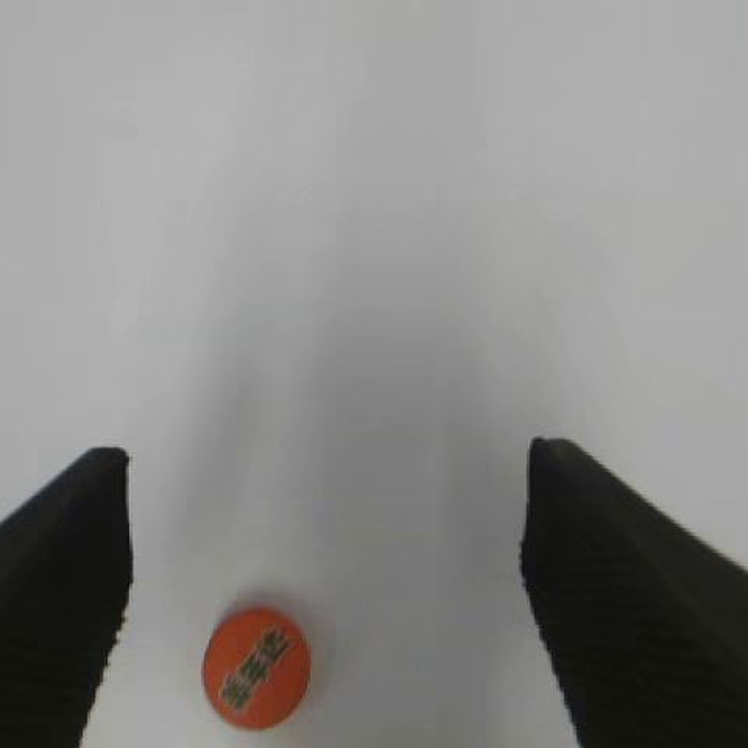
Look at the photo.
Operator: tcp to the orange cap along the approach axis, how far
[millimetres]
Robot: 49 millimeters ahead.
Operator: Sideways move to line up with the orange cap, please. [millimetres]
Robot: From here, 20 millimeters to the left.
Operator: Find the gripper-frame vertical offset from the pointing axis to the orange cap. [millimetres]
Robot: Around 88 millimeters down, I think.
